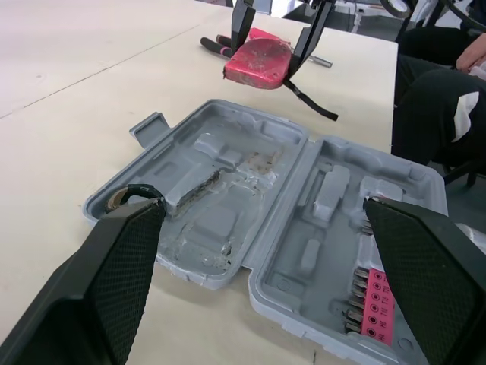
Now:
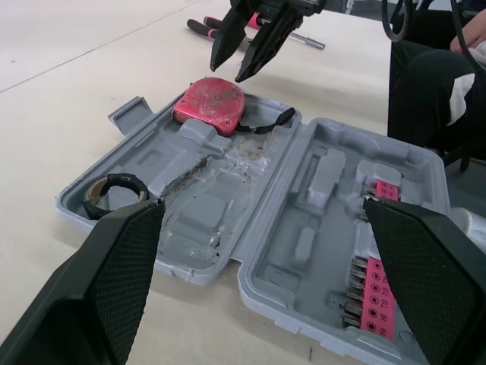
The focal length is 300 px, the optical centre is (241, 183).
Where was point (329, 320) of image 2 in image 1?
[332, 325]
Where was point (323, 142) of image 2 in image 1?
[329, 158]
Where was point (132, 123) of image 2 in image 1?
[151, 137]
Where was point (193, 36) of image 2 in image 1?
[206, 53]
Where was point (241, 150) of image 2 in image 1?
[251, 164]
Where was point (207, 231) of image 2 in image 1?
[219, 240]
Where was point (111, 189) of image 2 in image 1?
[130, 198]
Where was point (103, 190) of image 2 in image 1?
[123, 199]
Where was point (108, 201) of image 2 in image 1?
hidden
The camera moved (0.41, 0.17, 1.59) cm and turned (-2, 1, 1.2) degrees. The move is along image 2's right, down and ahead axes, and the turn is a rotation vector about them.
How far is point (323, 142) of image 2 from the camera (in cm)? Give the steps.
In image 1: (329, 158)
Lens distortion: small
With the camera's turn undone = (329, 158) rotated by (2, -1, -1.2) degrees = (323, 146)
Shift in y = 146 - 142 = 4 px, too small to triangulate
Depth ≈ 27.5 cm
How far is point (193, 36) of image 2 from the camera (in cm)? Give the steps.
In image 1: (206, 53)
Lens distortion: small
With the camera's turn undone = (206, 53) rotated by (2, -1, -1.2) degrees = (197, 41)
Shift in y = 41 - 36 = 5 px, too small to triangulate
Depth ≈ 47.8 cm
